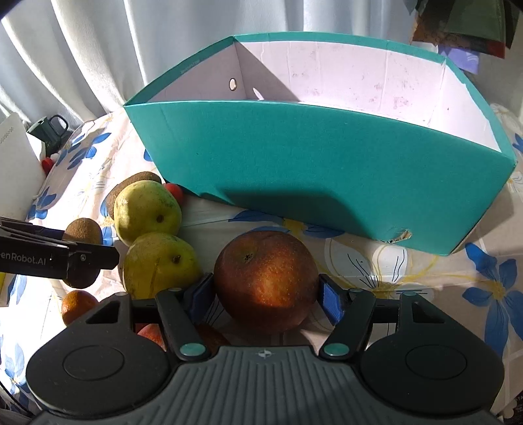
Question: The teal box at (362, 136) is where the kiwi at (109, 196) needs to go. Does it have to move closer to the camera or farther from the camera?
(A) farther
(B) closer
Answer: (B) closer

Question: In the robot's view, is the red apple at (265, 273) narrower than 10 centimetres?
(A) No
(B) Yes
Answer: (B) Yes

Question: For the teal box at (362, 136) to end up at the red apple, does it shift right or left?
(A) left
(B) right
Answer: (A) left

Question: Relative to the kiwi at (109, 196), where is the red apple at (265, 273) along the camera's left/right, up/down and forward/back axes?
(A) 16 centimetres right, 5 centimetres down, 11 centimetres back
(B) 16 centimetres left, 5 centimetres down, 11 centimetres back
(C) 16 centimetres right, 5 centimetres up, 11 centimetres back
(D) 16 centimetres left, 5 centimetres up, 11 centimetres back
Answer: (A) 16 centimetres right, 5 centimetres down, 11 centimetres back

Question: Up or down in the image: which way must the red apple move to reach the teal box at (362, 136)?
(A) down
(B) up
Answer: (B) up

